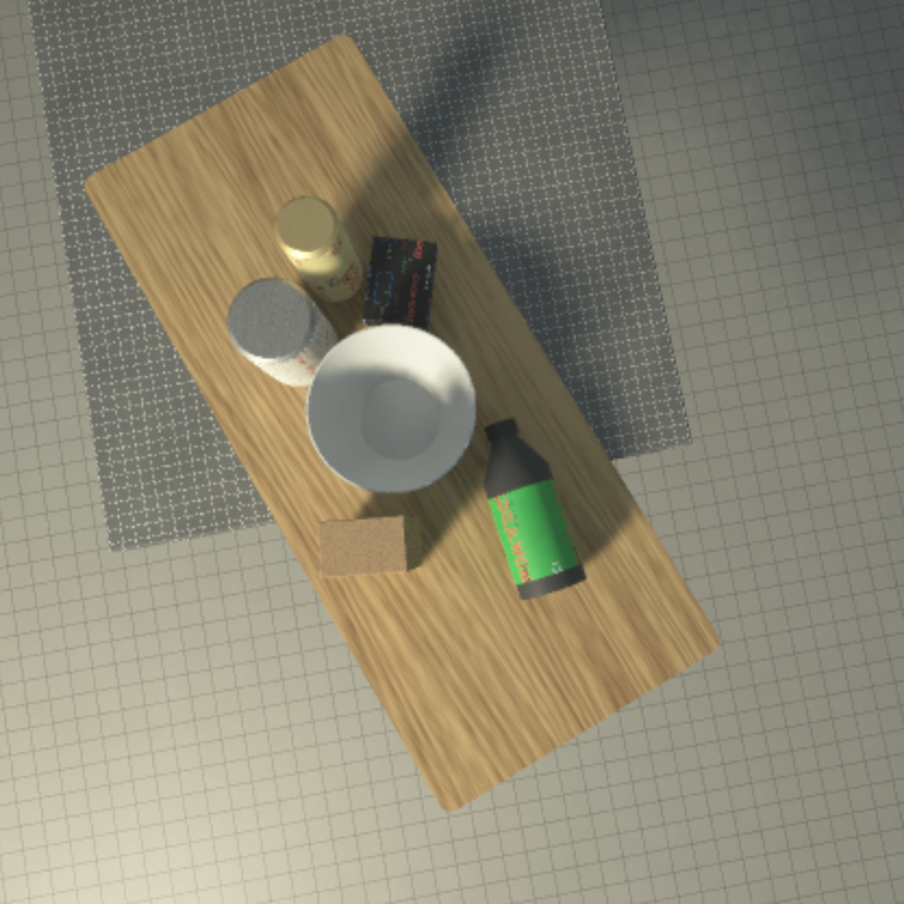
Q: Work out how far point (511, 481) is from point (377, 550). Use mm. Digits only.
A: 145
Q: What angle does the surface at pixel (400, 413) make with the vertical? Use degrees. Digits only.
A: 90
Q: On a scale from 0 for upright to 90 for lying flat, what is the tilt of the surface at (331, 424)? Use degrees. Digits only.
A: 26
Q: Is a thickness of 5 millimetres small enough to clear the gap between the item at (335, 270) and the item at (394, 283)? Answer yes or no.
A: yes
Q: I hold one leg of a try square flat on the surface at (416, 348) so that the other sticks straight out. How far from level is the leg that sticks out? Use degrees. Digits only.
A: 26
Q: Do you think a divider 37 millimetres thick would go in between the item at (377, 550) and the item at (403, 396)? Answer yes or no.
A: no
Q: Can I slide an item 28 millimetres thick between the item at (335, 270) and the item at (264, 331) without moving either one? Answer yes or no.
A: no
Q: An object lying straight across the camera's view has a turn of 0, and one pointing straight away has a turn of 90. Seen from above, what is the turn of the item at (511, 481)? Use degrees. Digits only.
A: 72
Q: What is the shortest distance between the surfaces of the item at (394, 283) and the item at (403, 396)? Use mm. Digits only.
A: 34
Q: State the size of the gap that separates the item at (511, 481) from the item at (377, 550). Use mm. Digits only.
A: 66
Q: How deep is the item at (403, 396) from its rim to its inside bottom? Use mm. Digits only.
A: 69
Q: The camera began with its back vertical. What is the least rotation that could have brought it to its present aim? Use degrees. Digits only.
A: 84
